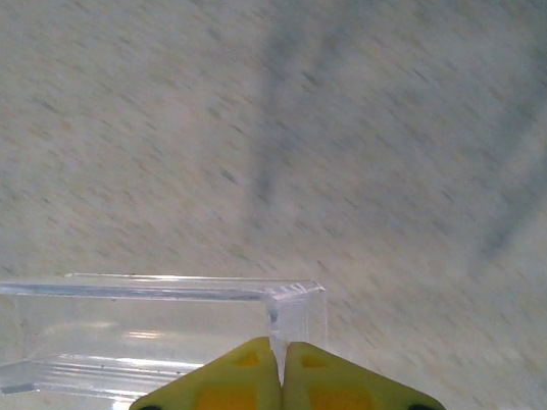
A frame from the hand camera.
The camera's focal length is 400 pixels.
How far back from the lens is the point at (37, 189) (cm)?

about 22.4 centimeters

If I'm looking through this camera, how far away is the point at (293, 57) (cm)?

about 18.0 centimeters

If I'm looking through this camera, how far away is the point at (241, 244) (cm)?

about 19.3 centimeters

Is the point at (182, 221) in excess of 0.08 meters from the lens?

yes

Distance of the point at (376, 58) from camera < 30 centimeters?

yes

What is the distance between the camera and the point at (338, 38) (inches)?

about 6.9 inches

